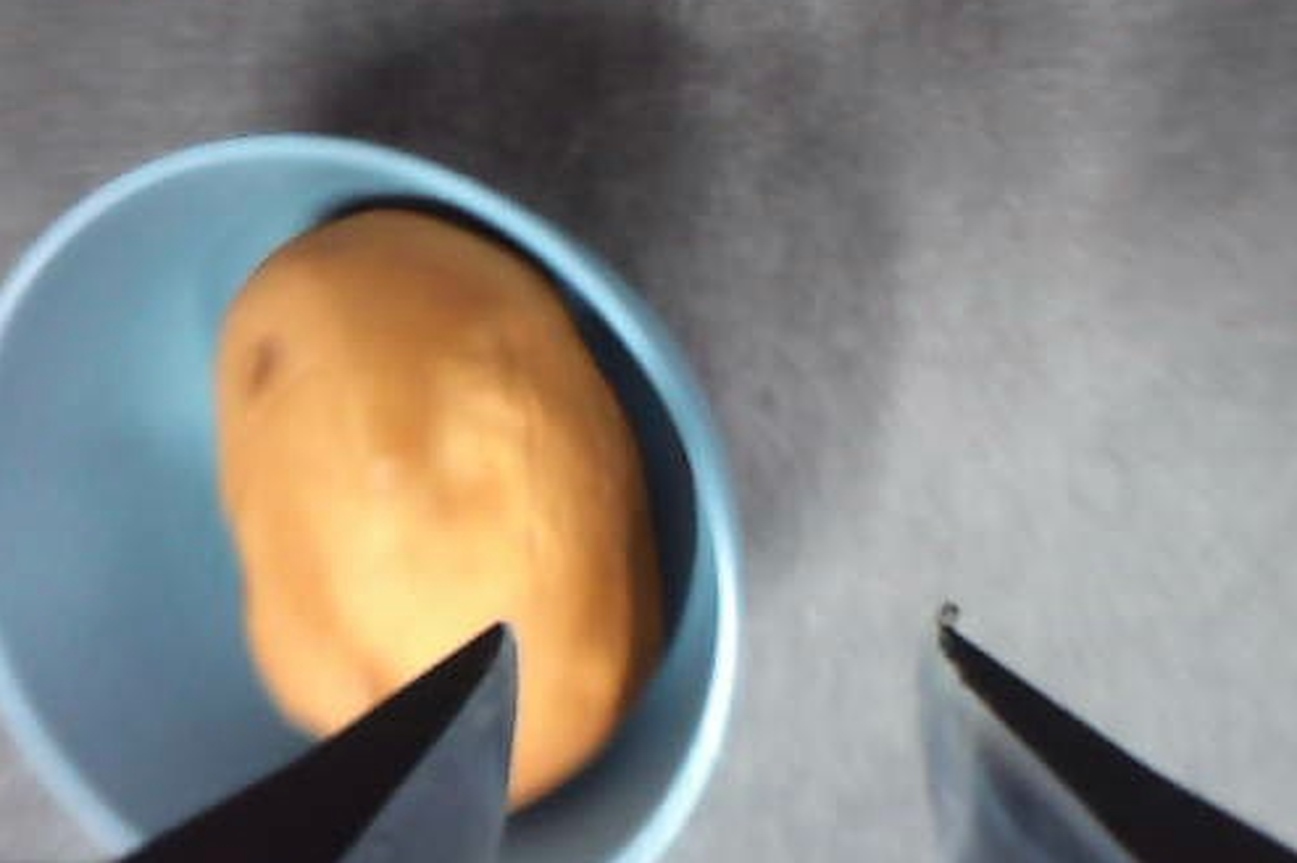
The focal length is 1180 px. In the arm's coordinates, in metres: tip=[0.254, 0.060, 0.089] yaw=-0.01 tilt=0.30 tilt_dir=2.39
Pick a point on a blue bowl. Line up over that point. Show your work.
Blue bowl: pixel (67, 509)
Where the gripper would land: (828, 490)
Offset right in the image ~ -0.115 m
Offset up in the image ~ 0.001 m
Image right, in the arm's axes = (cos(yaw), sin(yaw)) = (cos(-0.01), sin(-0.01)) = (1.000, -0.010)
Image up, in the arm's axes = (-sin(yaw), cos(yaw)) = (0.010, 1.000)
Move = offset right * image right + offset up * image up = -0.115 * (1.000, -0.010) + 0.001 * (0.010, 1.000) = (-0.115, 0.002) m
Target = tip + move = (0.254, 0.060) + (-0.115, 0.002) = (0.139, 0.062) m
Distance to move = sqrt((-0.115)**2 + 0.002**2) = 0.115 m
Lined up before moving (within 0.02 m)? 0.115 >= 0.02, so no
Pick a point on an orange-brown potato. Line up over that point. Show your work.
Orange-brown potato: pixel (435, 509)
Where the gripper would land: (828, 490)
Offset right in the image ~ -0.047 m
Offset up in the image ~ 0.008 m
Image right, in the arm's axes = (cos(yaw), sin(yaw)) = (cos(-0.01), sin(-0.01)) = (1.000, -0.010)
Image up, in the arm's axes = (-sin(yaw), cos(yaw)) = (0.010, 1.000)
Move = offset right * image right + offset up * image up = -0.047 * (1.000, -0.010) + 0.008 * (0.010, 1.000) = (-0.047, 0.008) m
Target = tip + move = (0.254, 0.060) + (-0.047, 0.008) = (0.207, 0.068) m
Distance to move = sqrt((-0.047)**2 + 0.008**2) = 0.048 m
Lined up before moving (within 0.02 m)? 0.048 >= 0.02, so no
